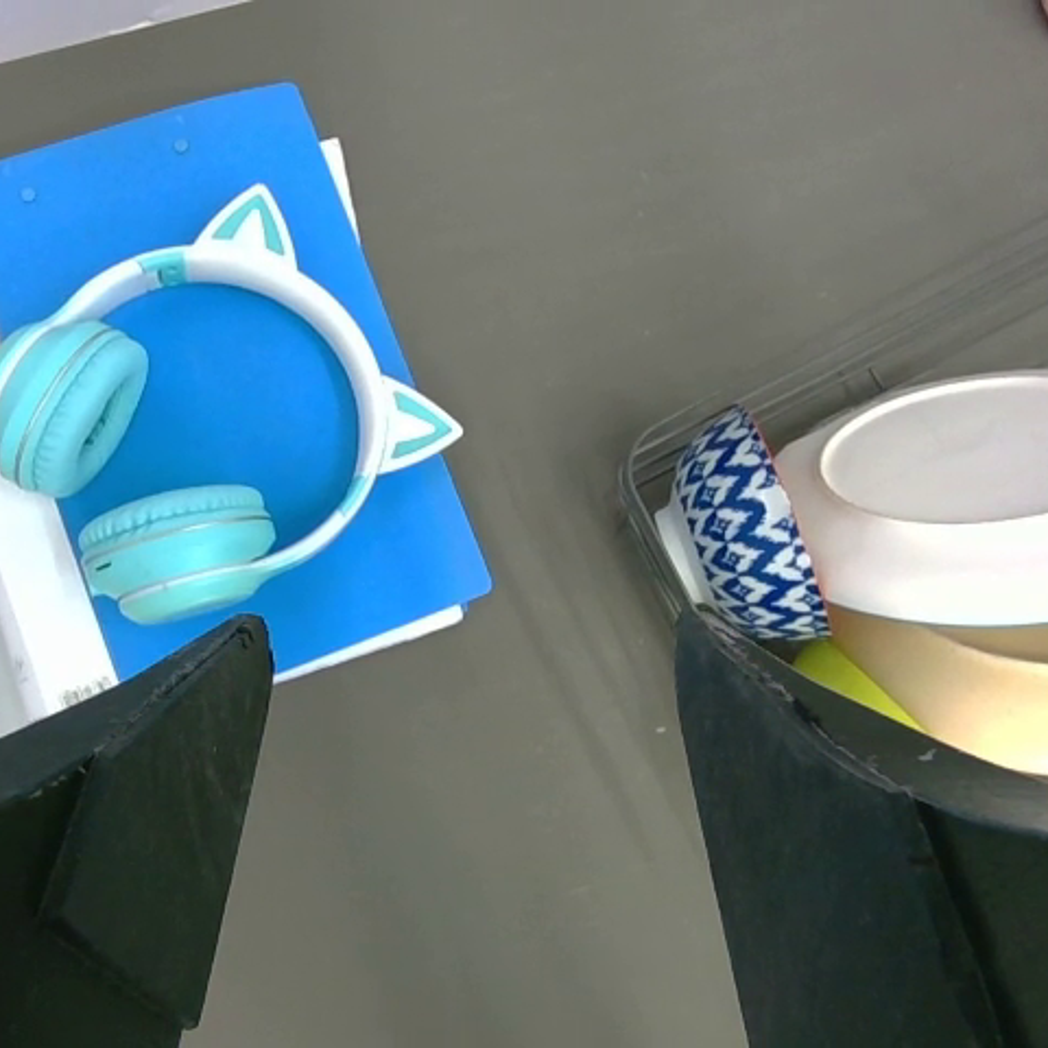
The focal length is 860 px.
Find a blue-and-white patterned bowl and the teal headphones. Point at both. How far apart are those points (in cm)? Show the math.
Blue-and-white patterned bowl: pixel (745, 540), depth: about 36.0 cm
Teal headphones: pixel (186, 551), depth: about 38.3 cm
Offset across the image: about 24.4 cm
Depth offset = 38.3 - 36.0 = 2.3 cm
Total distance = sqrt(offset across the image^2 + depth offset^2) = sqrt(24.4^2 + 2.3^2) = 24.5 cm
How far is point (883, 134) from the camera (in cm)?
51.9
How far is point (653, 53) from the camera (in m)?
0.514
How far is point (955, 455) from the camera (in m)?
0.386
